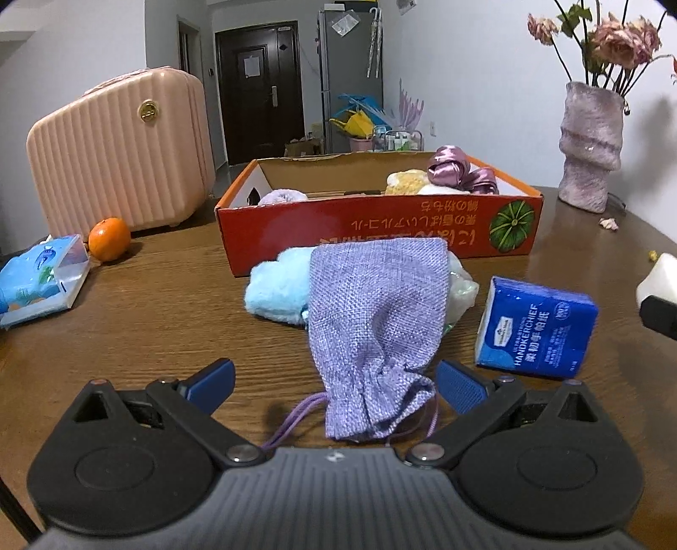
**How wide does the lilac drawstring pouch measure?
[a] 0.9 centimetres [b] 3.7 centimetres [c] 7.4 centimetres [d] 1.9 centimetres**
[c] 7.4 centimetres

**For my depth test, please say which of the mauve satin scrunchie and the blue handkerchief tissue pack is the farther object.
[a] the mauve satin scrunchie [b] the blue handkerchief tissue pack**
[a] the mauve satin scrunchie

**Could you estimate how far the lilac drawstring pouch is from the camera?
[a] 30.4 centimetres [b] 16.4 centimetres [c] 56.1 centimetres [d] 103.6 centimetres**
[b] 16.4 centimetres

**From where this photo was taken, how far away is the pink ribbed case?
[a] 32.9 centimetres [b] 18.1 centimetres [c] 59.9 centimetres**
[a] 32.9 centimetres

